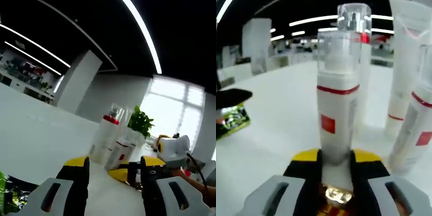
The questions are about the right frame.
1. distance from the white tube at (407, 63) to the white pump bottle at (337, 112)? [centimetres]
Approx. 9 cm
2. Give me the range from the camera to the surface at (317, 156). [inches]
Approx. 4 in
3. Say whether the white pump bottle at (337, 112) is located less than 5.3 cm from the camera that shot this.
No
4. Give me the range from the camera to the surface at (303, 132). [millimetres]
Approx. 162 mm
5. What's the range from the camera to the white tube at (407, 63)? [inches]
Approx. 4 in
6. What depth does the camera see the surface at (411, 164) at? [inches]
Approx. 3 in
